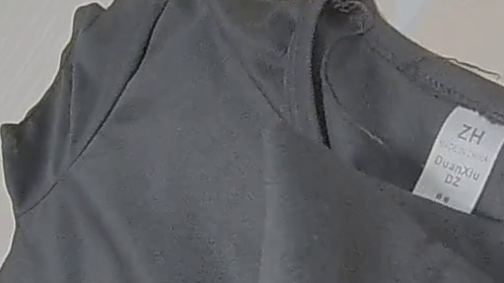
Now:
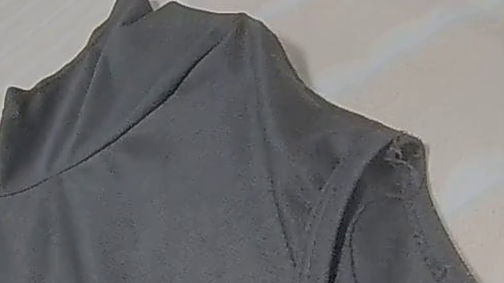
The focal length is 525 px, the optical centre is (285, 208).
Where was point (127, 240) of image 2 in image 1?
[140, 186]
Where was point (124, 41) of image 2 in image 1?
[90, 44]
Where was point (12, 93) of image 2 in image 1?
[5, 130]
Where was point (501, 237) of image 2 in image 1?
[456, 20]
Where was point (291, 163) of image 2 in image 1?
[257, 48]
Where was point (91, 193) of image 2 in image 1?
[98, 168]
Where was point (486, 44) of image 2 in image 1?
out of view
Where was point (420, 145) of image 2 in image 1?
out of view
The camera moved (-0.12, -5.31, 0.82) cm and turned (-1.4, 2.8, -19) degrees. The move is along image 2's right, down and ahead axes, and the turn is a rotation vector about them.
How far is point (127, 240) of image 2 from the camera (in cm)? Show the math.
Match in image 1: (140, 186)
Lens distortion: small
With the camera's turn undone = (140, 186) rotated by (1.4, -2.8, 19) degrees = (130, 122)
Parallax in y = 122 - 240 = -118 px
Pixels from centre = 122 - 208 = -86 px
Depth = (focal length · move down - pixels from centre · move ahead) / parallax = (525 · (-5.31) - (-86) · 0.82) / (-118) = (-2787.75 - (-70.52)) / (-118) = -2717.23 / (-118) = 23.0 cm
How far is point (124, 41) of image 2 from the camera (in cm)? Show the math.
Match in image 1: (90, 44)
Lens distortion: too large to triangulate
Estimated depth ≈ 30.9 cm
